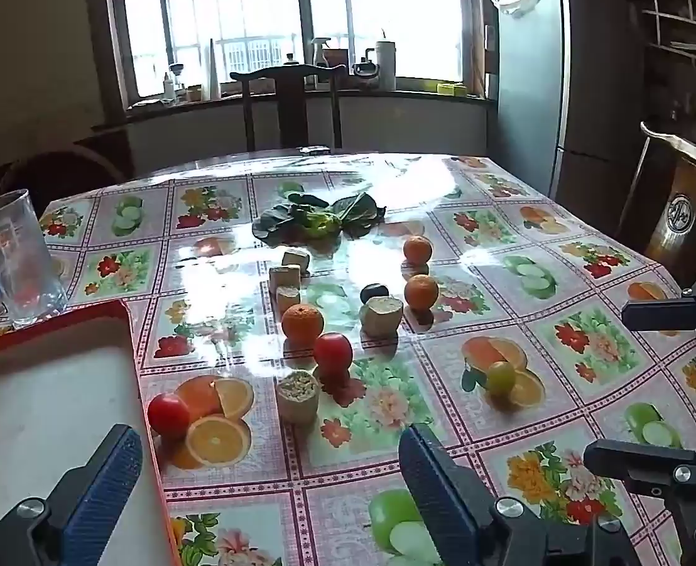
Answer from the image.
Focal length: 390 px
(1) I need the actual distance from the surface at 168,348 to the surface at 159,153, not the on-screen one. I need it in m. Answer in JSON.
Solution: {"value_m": 1.50}
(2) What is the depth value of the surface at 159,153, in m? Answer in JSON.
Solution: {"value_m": 1.51}
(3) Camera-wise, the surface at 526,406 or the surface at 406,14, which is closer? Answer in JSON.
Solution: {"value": "surface at 526,406"}
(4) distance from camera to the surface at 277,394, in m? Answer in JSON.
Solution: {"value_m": 0.25}
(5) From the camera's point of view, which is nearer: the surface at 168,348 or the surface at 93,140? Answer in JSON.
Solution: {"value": "surface at 168,348"}
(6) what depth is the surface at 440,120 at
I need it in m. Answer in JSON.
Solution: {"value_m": 1.75}
